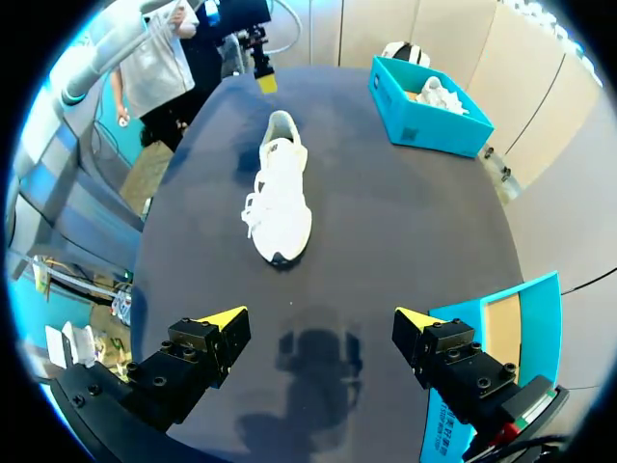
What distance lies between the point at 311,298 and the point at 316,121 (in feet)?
1.511

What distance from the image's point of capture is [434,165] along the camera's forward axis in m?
0.449

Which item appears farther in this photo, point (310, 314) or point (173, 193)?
point (173, 193)

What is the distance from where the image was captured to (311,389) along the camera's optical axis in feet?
0.872

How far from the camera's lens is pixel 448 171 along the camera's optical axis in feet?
1.460

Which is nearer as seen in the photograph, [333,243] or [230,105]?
[333,243]

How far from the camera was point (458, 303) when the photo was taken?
0.318m

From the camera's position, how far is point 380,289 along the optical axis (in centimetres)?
33.2

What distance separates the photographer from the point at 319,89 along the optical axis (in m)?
0.585

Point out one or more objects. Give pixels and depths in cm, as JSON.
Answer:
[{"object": "shoe", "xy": [278, 188], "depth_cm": 31.0}]

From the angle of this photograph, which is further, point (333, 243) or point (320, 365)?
point (333, 243)

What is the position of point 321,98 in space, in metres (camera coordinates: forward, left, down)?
(0.555, 0.002, -0.454)

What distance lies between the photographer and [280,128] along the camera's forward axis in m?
0.368

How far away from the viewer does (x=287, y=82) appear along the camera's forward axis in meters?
0.614

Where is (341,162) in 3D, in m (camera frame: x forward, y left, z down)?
(0.438, -0.044, -0.170)

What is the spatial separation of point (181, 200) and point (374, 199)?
0.446m

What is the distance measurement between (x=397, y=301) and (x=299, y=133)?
45.3 centimetres

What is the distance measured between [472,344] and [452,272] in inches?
13.52
